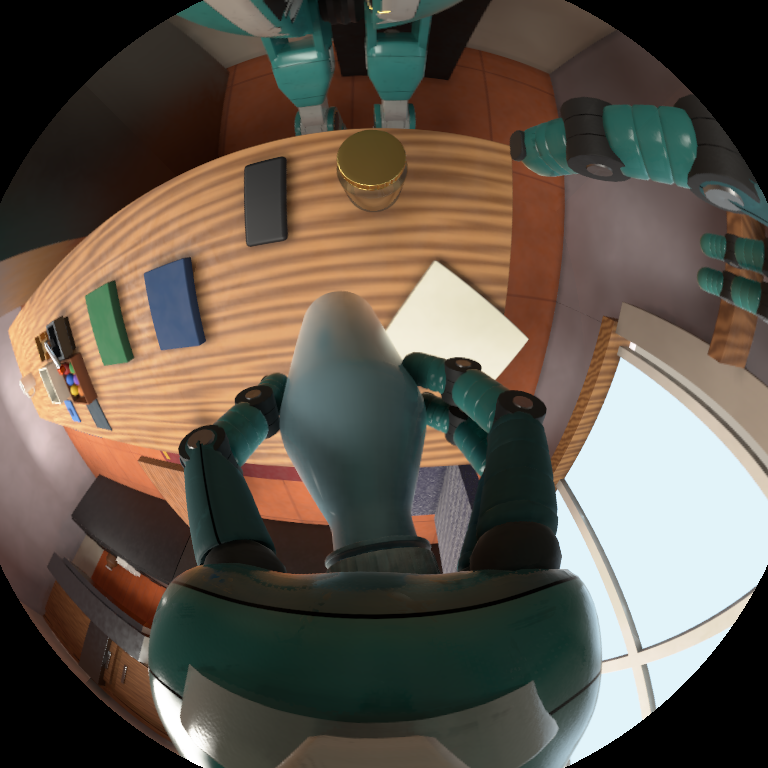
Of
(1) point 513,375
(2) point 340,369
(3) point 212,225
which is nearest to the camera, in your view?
(2) point 340,369

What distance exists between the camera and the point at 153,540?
1.49m

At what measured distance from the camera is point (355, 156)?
0.511 feet

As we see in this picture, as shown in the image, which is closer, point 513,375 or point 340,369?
point 340,369

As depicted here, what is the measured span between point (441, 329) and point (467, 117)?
113.5 centimetres

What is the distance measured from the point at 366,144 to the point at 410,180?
140 mm

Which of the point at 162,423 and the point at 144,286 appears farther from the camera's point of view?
the point at 162,423

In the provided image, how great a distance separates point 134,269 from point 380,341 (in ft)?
1.75

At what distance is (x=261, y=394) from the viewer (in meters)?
0.10

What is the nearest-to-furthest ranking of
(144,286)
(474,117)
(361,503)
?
(361,503)
(144,286)
(474,117)

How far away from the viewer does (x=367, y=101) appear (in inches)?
23.40

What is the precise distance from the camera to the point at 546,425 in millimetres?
1183

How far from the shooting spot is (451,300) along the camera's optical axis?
0.34 meters

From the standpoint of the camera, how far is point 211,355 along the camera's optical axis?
379 millimetres

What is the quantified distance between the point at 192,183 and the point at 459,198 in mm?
410

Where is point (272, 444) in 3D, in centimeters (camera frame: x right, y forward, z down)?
(-22.8, 48.0, 12.4)

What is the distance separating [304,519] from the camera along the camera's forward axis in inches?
75.00

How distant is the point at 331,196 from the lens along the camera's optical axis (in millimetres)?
272

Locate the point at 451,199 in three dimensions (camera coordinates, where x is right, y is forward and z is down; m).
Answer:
(0.091, 0.276, -0.250)

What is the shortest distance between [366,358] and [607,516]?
112.9cm

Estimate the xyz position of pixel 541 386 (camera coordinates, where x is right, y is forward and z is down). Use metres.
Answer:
(0.877, 1.241, 0.014)

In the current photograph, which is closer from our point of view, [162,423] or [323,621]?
[323,621]

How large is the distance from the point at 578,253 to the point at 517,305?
41.0cm
